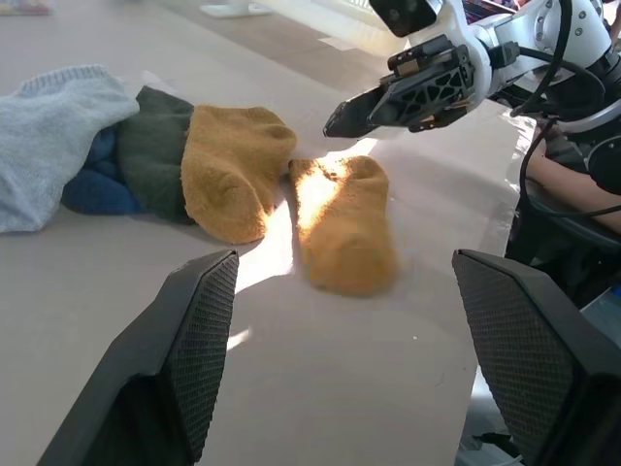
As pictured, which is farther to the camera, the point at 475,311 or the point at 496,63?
the point at 496,63

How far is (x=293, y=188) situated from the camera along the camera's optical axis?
32.4 cm

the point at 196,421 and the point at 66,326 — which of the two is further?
the point at 66,326

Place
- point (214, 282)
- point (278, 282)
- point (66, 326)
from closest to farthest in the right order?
point (214, 282), point (66, 326), point (278, 282)

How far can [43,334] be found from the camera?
18.3cm

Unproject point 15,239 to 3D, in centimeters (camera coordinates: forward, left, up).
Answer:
(21.8, 17.4, 0.0)

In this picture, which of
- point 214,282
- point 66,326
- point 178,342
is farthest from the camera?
point 66,326

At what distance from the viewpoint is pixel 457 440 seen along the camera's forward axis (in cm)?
20.2

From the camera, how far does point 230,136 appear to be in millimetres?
303

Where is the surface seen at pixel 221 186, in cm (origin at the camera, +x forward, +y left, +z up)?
(26.0, 6.2, 3.5)

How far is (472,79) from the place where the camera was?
27.6 centimetres

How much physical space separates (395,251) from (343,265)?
0.175 feet

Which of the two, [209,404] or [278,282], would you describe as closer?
[209,404]

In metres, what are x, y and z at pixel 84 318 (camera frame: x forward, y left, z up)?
(0.194, 0.117, -0.041)

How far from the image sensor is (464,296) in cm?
10.3

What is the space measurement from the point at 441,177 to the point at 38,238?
0.364 meters

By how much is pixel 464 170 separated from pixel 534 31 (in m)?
0.171

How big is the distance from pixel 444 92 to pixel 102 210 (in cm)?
25.4

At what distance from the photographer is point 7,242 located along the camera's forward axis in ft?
0.708

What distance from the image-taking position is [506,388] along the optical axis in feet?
0.258

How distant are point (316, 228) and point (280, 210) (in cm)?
3.6

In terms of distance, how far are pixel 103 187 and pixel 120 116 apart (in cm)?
7.1

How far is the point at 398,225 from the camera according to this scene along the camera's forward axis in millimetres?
328
